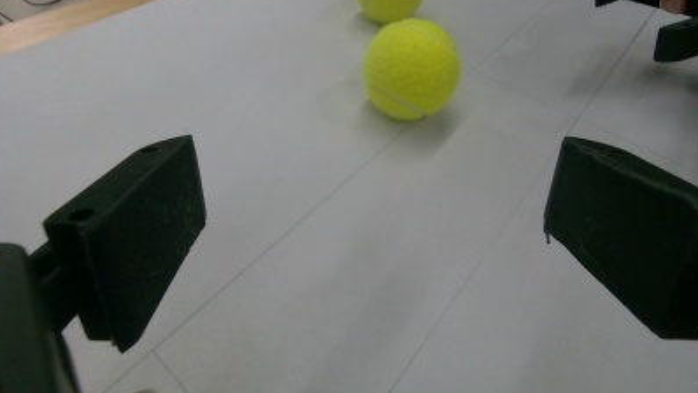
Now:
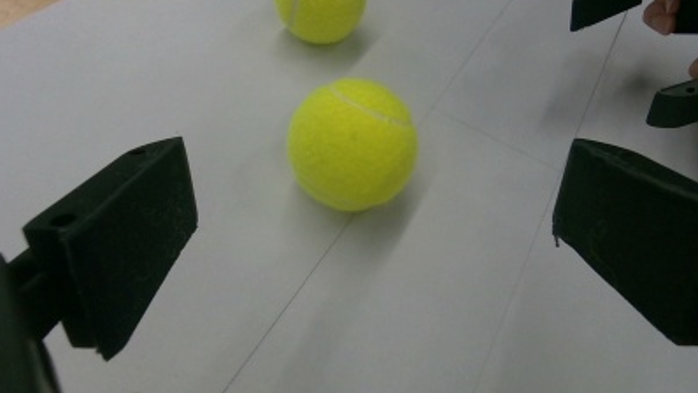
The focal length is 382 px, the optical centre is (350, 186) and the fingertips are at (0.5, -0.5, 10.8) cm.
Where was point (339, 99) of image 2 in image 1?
[406, 24]
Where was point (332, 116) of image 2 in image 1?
[400, 34]
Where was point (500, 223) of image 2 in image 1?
[523, 146]
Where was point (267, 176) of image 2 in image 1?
[341, 99]
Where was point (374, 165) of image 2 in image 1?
[427, 69]
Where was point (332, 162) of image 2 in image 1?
[398, 65]
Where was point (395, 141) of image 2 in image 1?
[444, 56]
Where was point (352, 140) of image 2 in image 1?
[414, 49]
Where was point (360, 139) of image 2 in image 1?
[419, 48]
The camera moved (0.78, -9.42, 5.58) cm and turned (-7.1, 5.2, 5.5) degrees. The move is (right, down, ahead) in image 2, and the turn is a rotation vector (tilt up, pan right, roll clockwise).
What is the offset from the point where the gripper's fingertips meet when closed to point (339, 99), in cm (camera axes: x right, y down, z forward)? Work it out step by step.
In image 1: (406, 24)
Lens distortion: small
With the camera's turn undone = (406, 24) rotated by (7.1, -5.2, -5.5) degrees = (354, -37)
Parallax in y = -37 - 99 = -136 px
Pixels from centre = -37 - 186 = -223 px
Depth = (focal length * move down - pixels from centre * move ahead) / parallax = (382 * (-9.42) - (-223) * 5.58) / (-136) = (-3598.44 - (-1244.34)) / (-136) = -2354.1 / (-136) = 17.3 cm
Right of the camera = (x - centre x) * depth / focal length = (339 - 350) * 17.3 / 382 = -0.5 cm
Down from the camera = (y - centre y) * depth / focal length = (99 - 186) * 17.3 / 382 = -3.9 cm
From the fingertips = (right, down, depth) - fingertips = (-0.5, -3.9, 17.3) - (0.5, -0.5, 10.8) = (-1.0, -3.4, 6.5) cm
Between the fingers? no
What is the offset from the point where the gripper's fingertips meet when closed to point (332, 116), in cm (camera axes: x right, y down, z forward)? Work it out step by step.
In image 1: (400, 34)
Lens distortion: small
With the camera's turn undone = (400, 34) rotated by (7.1, -5.2, -5.5) degrees = (349, -26)
Parallax in y = -26 - 116 = -142 px
Pixels from centre = -26 - 186 = -212 px
Depth = (focal length * move down - pixels from centre * move ahead) / parallax = (382 * (-9.42) - (-212) * 5.58) / (-142) = (-3598.44 - (-1182.96)) / (-142) = -2415.48 / (-142) = 17.0 cm
Right of the camera = (x - centre x) * depth / focal length = (332 - 350) * 17.0 / 382 = -0.8 cm
Down from the camera = (y - centre y) * depth / focal length = (116 - 186) * 17.0 / 382 = -3.1 cm
From the fingertips = (right, down, depth) - fingertips = (-0.8, -3.1, 17.0) - (0.5, -0.5, 10.8) = (-1.3, -2.6, 6.2) cm
Between the fingers? no
